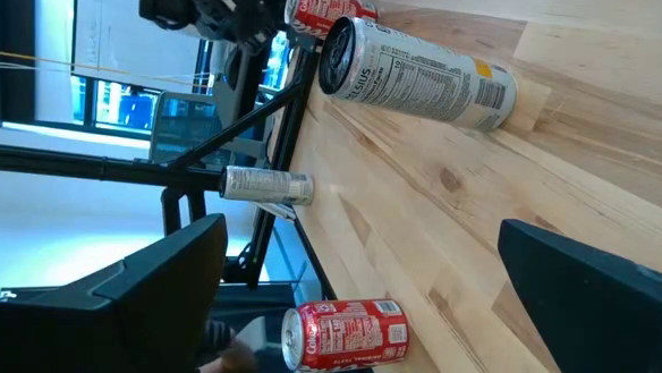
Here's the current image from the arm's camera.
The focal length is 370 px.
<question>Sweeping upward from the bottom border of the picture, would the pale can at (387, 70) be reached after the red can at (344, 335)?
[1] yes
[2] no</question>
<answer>[1]</answer>
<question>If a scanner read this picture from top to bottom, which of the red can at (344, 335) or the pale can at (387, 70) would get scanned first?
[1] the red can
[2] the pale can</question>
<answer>[2]</answer>
